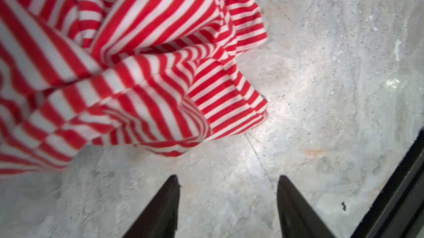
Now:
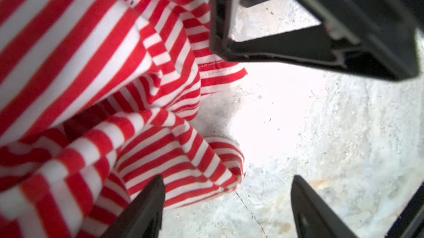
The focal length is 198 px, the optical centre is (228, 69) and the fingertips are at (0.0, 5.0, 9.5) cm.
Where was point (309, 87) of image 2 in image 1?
[312, 74]
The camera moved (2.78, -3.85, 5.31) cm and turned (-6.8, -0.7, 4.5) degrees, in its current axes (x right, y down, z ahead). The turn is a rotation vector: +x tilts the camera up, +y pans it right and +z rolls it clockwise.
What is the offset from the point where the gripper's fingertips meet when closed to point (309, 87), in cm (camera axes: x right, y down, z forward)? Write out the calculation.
In image 1: (312, 74)
Lens distortion: small
Without the rotation = (312, 74) rotated by (6.8, 0.7, -4.5) degrees = (315, 44)
Disparity in y = 44 − 87 = -43 px
Pixels from centre = 44 − 69 = -25 px
Depth = (focal length × move down − pixels from centre × move ahead) / disparity = (198 × (-3.85) − (-25) × 5.31) / (-43) = (-762.3 − (-132.75)) / (-43) = -629.55 / (-43) = 14.6 cm
Right of the camera = (x − centre x) × depth / focal length = (309 − 228) × 14.6 / 198 = 6.0 cm
Down from the camera = (y − centre y) × depth / focal length = (87 − 69) × 14.6 / 198 = 1.3 cm
From the fingertips = (right, down, depth) − fingertips = (6.0, 1.3, 14.6) − (0.0, 5.0, 9.5) = (6.0, -3.7, 5.1) cm
Is that point where the fingertips would close? no
